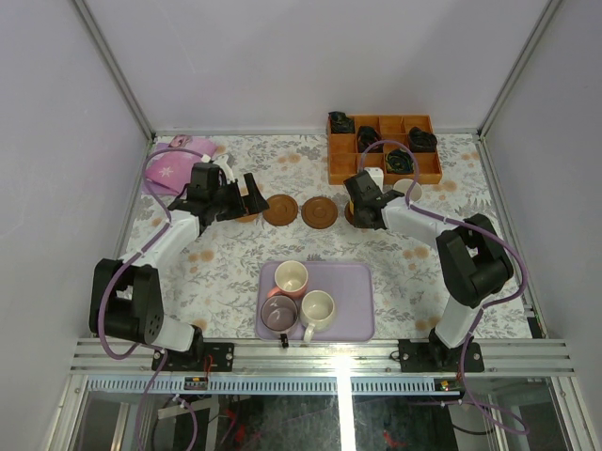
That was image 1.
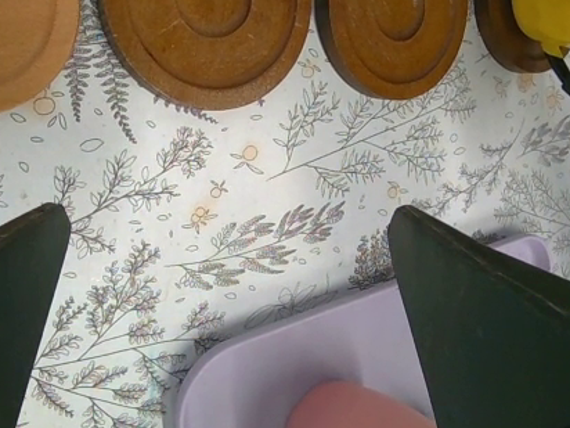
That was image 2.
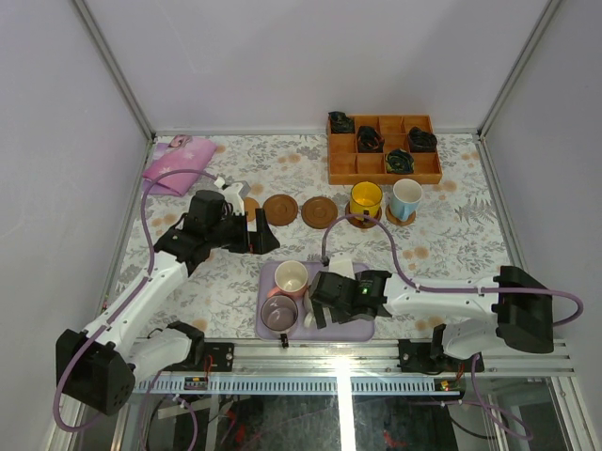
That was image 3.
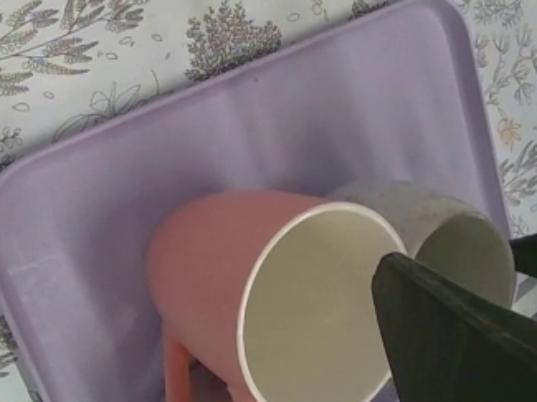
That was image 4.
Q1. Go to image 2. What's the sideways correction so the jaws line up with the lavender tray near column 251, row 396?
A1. 10 mm right

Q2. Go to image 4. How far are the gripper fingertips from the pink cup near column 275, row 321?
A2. 140 mm

